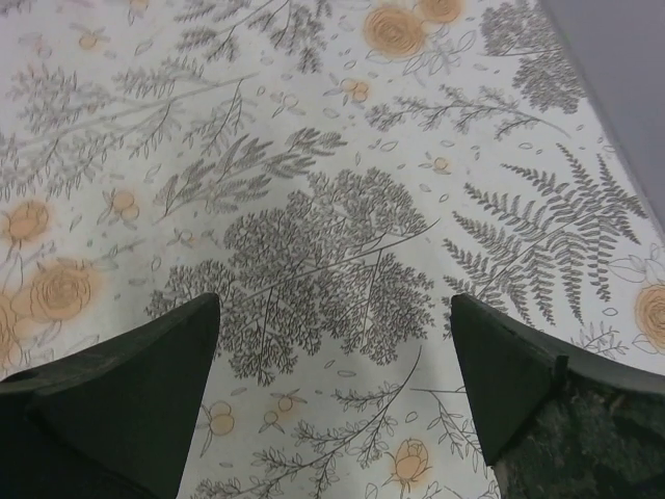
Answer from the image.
The z-distance from the camera to pixel column 98, row 239 is 20.0 centimetres.
The distance between the lens and pixel column 449, row 93 is 25.2 centimetres.
The distance between the lens and pixel column 373, row 471 is 19.4 centimetres.
Straight-line distance, pixel column 98, row 239 to pixel column 20, row 242: 3.5 centimetres.
